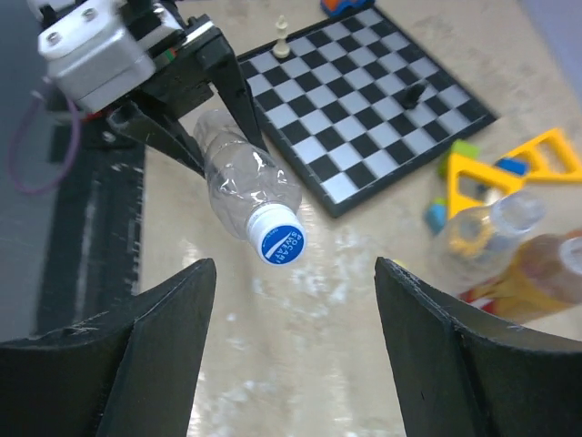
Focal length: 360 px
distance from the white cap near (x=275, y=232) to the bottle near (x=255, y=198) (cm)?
4.1
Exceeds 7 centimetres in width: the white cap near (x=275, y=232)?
No.
